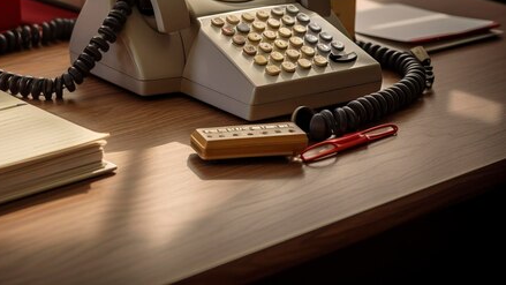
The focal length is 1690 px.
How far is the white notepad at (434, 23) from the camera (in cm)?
157.4
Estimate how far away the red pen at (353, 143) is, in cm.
127.0
